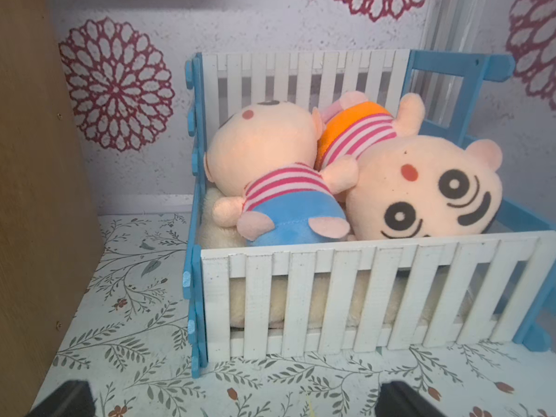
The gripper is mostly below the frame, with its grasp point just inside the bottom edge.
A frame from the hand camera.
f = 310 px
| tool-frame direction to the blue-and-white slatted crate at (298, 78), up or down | up |
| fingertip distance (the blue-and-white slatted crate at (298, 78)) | 40.2 cm |
